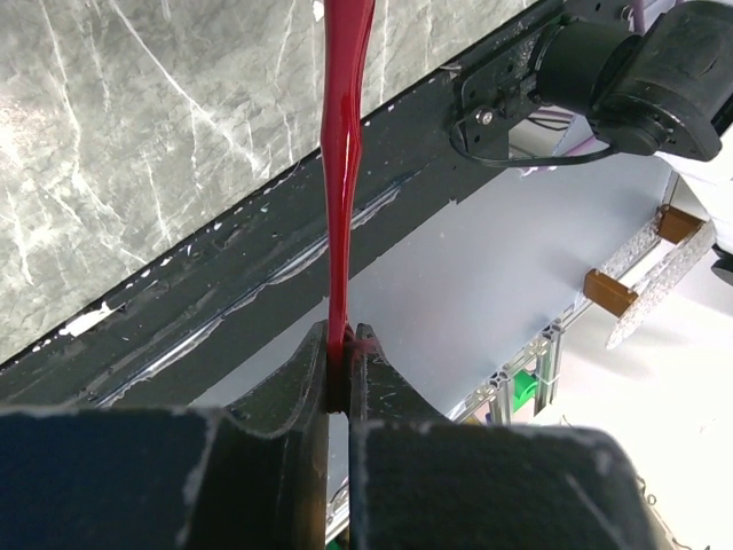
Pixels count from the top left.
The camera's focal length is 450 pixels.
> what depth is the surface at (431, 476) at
3.2 centimeters
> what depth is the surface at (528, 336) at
69.2 centimeters
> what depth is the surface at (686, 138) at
27.6 centimeters
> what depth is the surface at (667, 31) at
27.2 centimeters
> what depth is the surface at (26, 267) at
23.2 centimeters
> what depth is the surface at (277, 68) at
25.1 centimeters
